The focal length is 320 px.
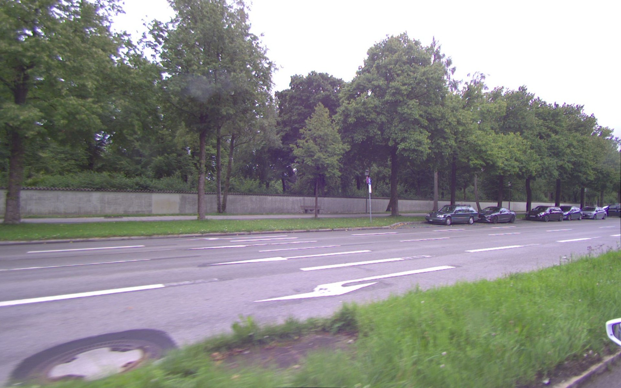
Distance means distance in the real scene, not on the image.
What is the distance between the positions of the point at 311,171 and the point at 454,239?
41.4 ft

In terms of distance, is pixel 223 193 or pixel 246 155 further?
pixel 246 155

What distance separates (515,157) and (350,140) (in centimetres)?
1511

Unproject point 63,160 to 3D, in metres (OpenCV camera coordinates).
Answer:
(-26.57, -3.64, 33.96)

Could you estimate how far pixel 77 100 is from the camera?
1215 cm

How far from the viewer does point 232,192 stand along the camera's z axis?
29.9m

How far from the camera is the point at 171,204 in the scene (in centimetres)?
2712

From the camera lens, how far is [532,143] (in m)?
30.8

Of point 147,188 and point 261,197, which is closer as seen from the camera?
point 147,188

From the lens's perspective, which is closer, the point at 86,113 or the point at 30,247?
the point at 30,247

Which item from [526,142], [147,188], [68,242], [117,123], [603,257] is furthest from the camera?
[526,142]

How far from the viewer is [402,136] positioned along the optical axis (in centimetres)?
2240

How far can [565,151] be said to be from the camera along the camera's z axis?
1334 inches

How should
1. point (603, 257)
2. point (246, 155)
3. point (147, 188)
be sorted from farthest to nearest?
point (246, 155)
point (147, 188)
point (603, 257)

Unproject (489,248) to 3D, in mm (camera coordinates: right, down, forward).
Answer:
(5506, 1560, 9902)

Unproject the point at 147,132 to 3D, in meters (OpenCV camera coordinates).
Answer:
(-8.39, -3.11, 16.13)

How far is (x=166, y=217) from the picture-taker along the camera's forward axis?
19129 mm

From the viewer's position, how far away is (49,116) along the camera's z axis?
14290mm

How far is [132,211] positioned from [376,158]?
68.9 feet

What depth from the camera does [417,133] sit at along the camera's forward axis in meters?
22.4

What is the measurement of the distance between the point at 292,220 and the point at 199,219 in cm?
525

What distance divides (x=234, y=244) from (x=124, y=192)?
19499mm

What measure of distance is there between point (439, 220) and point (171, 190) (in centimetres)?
2209
